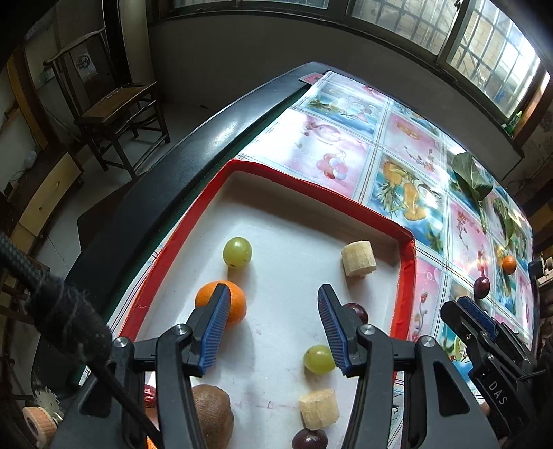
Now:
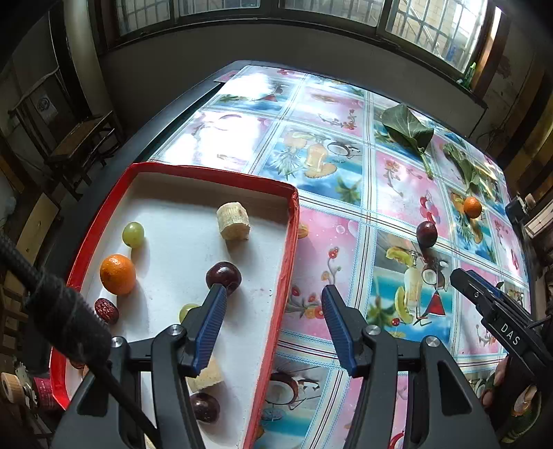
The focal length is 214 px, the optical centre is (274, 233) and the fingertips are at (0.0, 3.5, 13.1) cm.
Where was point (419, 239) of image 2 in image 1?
[475, 291]
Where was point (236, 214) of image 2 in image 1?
[371, 256]
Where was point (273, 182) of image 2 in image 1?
[395, 225]
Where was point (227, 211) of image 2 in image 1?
[362, 251]
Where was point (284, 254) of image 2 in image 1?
[399, 299]
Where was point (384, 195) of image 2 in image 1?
[457, 246]
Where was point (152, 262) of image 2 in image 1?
[261, 289]
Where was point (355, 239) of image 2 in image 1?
[437, 286]
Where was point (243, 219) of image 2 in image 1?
[375, 262]
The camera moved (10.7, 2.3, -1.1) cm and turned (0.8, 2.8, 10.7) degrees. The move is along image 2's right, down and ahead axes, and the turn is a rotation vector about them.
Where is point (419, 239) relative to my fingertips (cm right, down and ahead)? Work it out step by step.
In image 1: (475, 291)
Lens distortion: too large to triangulate
Depth by eye ≈ 20.5 cm
Right of the camera ≈ 16.8 cm
Down from the camera ≈ 0.7 cm
Offset = (right, down, depth) - fingertips = (16.8, 0.7, 20.5) - (0.0, 3.5, 13.1) = (16.8, -2.8, 7.4) cm
Between the fingers? no
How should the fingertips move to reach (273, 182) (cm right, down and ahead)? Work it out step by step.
In image 1: (395, 225)
Lens distortion: too large to triangulate
Depth by eye ≈ 19.8 cm
Right of the camera ≈ -0.1 cm
Down from the camera ≈ -4.9 cm
Offset = (right, down, depth) - fingertips = (-0.1, -4.9, 19.8) - (0.0, 3.5, 13.1) = (-0.1, -8.4, 6.7) cm
Between the fingers? no
